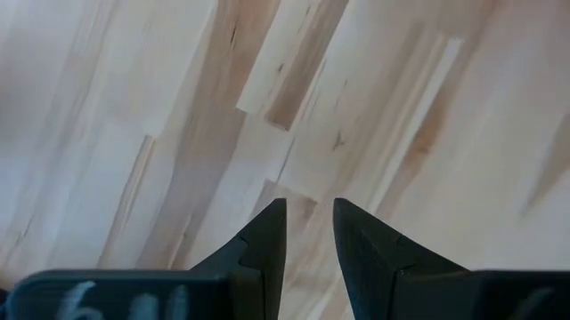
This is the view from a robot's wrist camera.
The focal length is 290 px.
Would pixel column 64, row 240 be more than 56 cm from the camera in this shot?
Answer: nope
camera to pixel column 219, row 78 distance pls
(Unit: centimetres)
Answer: 21.6 cm
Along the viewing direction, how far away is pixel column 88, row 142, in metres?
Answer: 0.225 m
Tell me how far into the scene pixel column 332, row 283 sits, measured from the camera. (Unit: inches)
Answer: 9.2 in
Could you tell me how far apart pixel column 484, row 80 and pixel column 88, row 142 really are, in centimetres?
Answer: 30.5 cm
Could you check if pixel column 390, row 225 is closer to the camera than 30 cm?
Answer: yep
